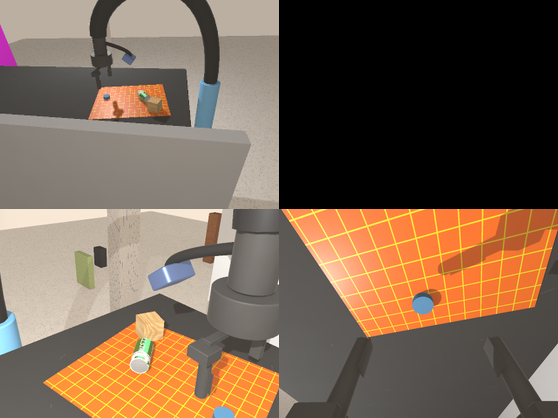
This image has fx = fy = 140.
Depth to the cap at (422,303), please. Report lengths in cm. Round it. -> 19cm.
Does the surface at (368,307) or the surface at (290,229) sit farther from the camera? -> The surface at (368,307).
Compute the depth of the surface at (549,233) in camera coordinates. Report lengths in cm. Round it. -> 15cm.
